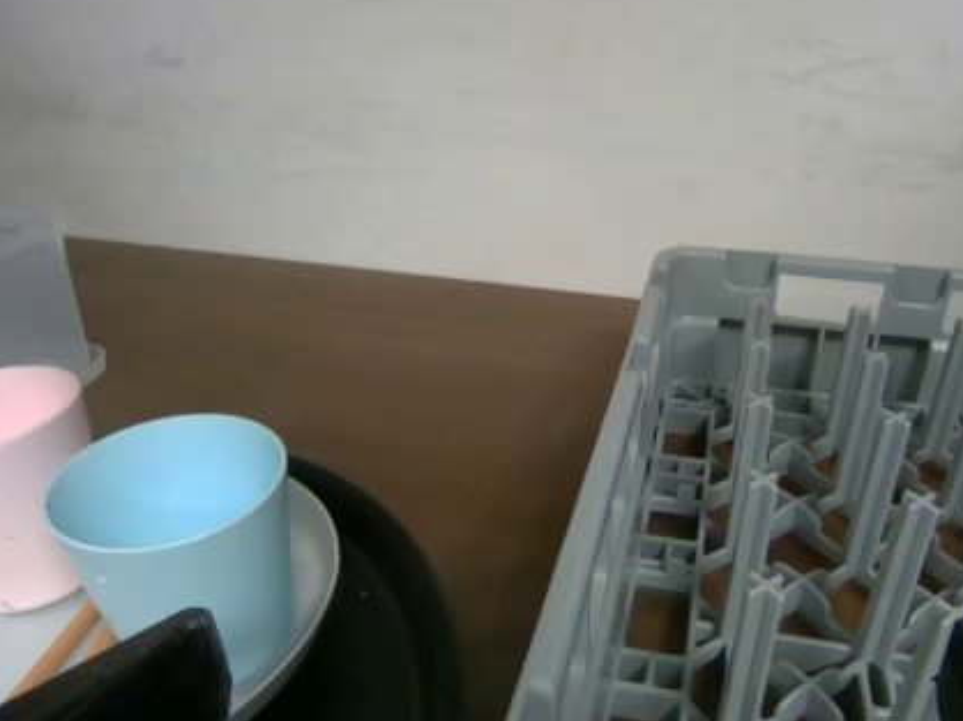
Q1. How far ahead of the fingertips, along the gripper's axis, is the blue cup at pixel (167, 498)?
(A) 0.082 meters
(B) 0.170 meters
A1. B

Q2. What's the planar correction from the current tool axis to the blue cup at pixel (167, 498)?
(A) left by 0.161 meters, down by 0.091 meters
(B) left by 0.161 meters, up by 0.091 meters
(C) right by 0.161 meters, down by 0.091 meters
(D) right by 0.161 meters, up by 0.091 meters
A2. A

